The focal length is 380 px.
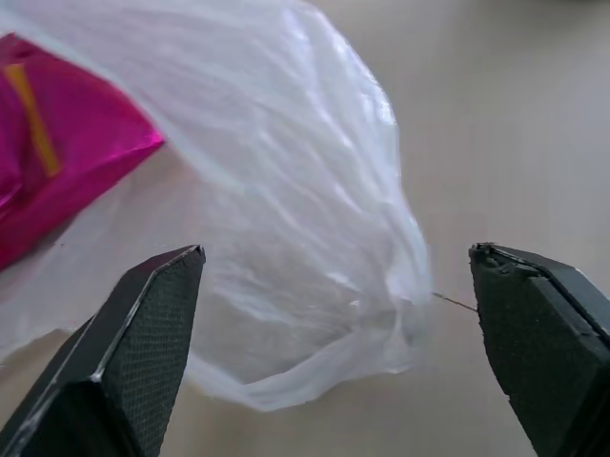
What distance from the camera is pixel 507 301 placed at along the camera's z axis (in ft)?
0.265

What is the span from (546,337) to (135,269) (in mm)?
79

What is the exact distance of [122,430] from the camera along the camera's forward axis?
5.8cm

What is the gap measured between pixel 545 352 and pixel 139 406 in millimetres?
72

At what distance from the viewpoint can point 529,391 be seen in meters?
0.073

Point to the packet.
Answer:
[58, 162]

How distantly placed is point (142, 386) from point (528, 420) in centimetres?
7.4

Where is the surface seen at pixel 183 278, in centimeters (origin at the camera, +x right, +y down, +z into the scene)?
(-2.7, 1.2, 8.7)

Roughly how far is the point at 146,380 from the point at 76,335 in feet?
0.046

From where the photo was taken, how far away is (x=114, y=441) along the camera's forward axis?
2.30 inches

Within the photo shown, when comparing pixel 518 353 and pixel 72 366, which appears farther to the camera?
pixel 518 353

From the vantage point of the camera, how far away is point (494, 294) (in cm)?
8.7

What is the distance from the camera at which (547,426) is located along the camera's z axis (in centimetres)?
6.7

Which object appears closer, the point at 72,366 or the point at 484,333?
the point at 72,366

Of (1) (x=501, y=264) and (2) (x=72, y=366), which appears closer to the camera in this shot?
(2) (x=72, y=366)

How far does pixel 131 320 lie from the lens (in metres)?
0.062

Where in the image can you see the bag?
[286, 190]

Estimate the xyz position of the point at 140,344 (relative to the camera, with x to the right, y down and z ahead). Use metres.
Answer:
(-0.027, 0.020, 0.064)

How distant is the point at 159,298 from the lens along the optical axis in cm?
7.3
